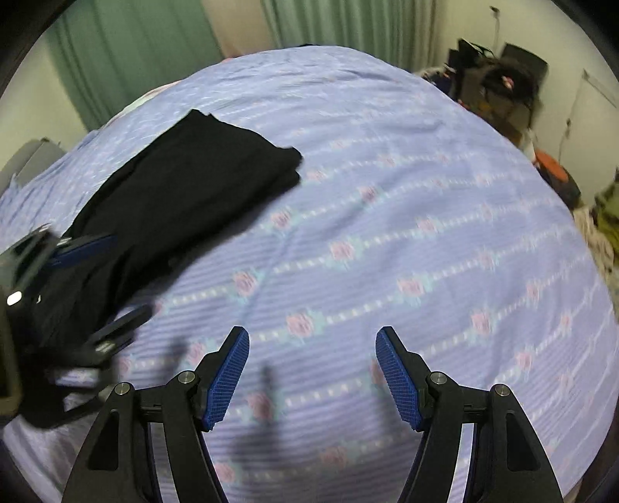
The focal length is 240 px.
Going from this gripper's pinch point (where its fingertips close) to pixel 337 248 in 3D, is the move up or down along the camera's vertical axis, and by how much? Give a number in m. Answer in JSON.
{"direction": "up", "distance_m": 0.051}

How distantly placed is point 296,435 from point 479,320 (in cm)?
16.0

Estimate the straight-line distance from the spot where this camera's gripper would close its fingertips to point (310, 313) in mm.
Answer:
43

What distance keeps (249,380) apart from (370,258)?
0.431ft

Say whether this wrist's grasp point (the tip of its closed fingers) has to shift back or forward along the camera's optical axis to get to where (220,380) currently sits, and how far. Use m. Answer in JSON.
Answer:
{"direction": "back", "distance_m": 0.053}

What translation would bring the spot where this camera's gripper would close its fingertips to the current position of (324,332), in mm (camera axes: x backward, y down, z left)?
(-35, 10, -7)

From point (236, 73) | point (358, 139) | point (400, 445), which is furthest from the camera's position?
point (236, 73)

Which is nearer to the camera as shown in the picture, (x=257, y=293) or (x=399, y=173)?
(x=257, y=293)

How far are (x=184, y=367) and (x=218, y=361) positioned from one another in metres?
0.106

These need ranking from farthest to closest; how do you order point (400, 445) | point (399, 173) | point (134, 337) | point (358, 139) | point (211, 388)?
point (358, 139), point (399, 173), point (134, 337), point (400, 445), point (211, 388)

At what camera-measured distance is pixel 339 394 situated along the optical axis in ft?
0.463

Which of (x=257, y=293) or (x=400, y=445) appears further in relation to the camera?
(x=257, y=293)

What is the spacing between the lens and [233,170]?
9.60 inches

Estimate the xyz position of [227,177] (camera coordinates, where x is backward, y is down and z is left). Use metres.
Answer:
(-0.238, -0.098, 0.093)

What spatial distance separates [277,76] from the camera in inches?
18.39

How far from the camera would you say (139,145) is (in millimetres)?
363

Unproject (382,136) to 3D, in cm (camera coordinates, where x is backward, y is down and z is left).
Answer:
(-27.7, -17.4, -9.4)

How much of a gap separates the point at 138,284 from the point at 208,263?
0.258 ft

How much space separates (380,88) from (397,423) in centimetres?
55.2

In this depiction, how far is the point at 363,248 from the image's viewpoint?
194 millimetres

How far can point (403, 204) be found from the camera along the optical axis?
21.4cm

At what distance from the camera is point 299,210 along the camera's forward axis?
0.222 m

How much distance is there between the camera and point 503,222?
0.196 m

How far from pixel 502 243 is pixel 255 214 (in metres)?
0.254

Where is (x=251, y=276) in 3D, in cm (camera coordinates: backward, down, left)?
(-19.3, 0.8, 5.0)

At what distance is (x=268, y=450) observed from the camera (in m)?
0.123
